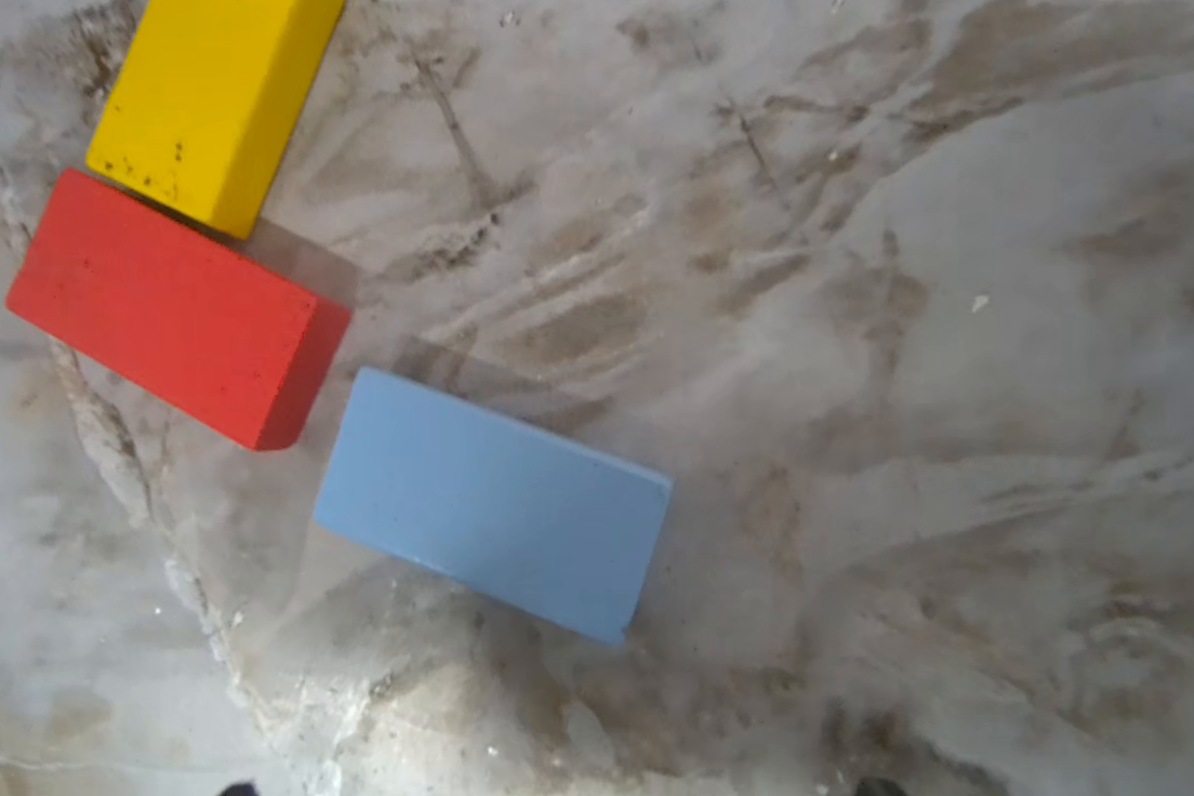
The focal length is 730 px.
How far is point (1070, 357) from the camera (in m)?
0.129
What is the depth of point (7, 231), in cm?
16.0
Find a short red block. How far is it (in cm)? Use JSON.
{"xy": [213, 333], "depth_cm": 13.6}
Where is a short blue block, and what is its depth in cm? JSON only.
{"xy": [459, 490], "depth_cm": 12.8}
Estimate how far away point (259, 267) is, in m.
0.137
